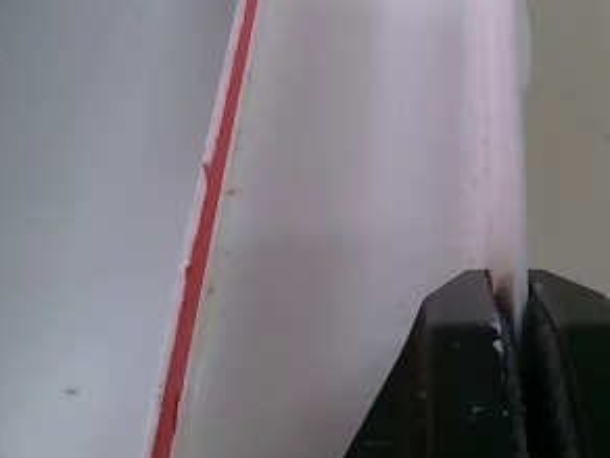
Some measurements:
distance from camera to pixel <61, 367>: 10.3cm.
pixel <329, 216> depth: 11.8cm.
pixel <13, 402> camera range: 10.1cm.
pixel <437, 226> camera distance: 11.9cm.
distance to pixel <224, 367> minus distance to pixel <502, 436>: 4.1cm.
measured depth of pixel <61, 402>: 10.1cm.
